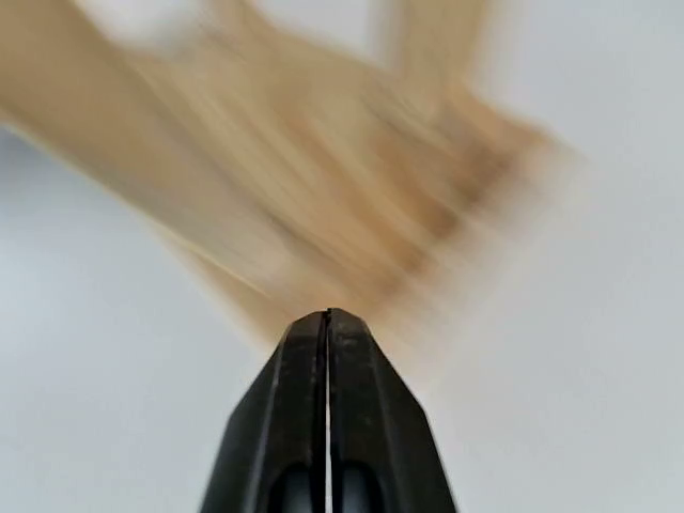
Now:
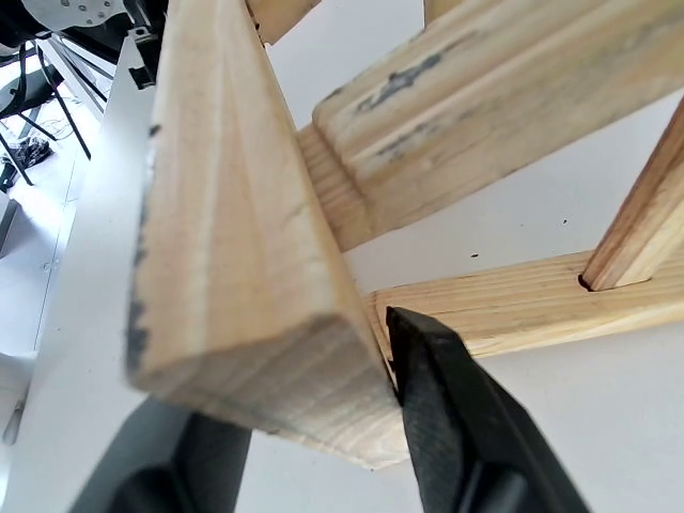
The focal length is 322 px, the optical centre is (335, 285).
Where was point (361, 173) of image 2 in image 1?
moved
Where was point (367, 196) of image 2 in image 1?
moved
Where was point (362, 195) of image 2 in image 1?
moved
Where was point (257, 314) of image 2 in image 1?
moved
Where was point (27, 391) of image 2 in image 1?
out of view
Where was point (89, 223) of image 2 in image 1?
out of view
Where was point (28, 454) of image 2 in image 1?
out of view
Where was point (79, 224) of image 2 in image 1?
out of view
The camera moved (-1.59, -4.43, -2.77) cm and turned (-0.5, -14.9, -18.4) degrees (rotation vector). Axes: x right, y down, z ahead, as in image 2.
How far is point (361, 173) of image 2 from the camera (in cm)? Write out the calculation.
Match in image 1: it moved, so can't triangulate
Depth ≈ 6.4 cm
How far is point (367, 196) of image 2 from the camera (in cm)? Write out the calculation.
Match in image 1: it moved, so can't triangulate
Depth ≈ 6.6 cm
